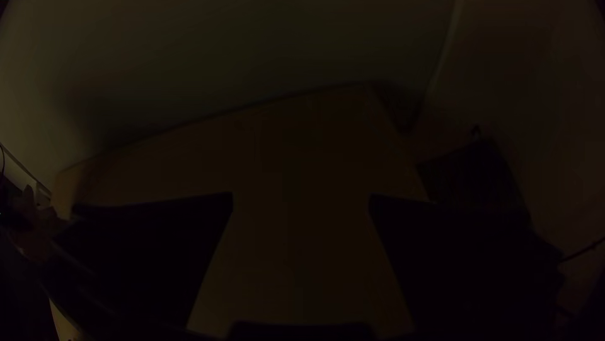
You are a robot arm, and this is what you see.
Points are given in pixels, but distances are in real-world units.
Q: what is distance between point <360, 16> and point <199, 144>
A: 43.0 centimetres
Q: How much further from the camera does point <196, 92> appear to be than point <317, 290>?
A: 17.3 centimetres
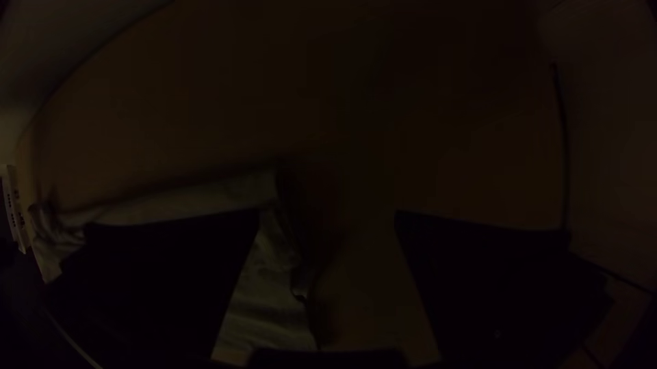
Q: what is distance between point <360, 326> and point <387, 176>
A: 14.0 centimetres
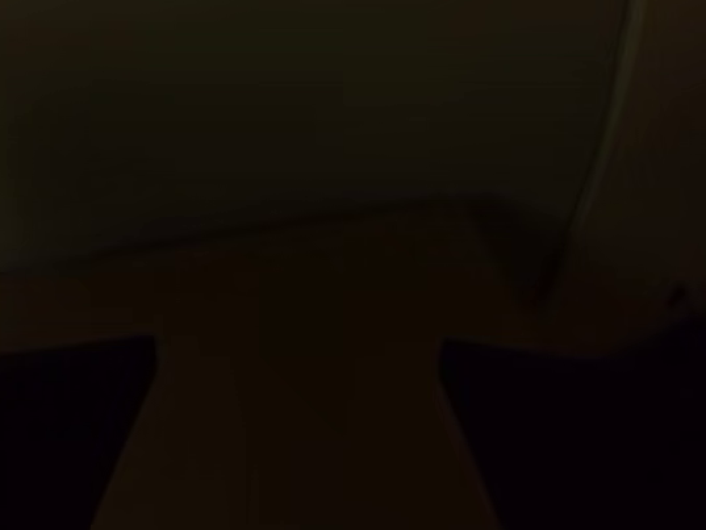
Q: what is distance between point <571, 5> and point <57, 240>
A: 72.7 centimetres
